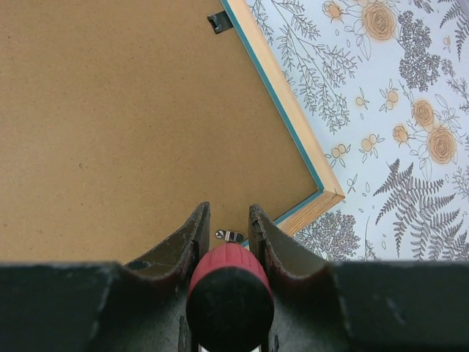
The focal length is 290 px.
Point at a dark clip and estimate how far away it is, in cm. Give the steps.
Location: (219, 21)
Edge pixels: (211, 26), (229, 17)
Apparent span = √((229 − 211)² + (26 − 17)²) = 20 px
Actual span ≈ 1.6 cm
Distance from the camera = focal length × actual span / apparent span = 290 × 1.6 / 20 = 23.2 cm
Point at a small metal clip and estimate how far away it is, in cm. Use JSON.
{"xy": [233, 235], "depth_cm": 22.6}
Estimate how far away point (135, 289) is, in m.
0.043
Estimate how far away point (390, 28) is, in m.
0.293
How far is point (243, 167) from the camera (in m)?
0.231
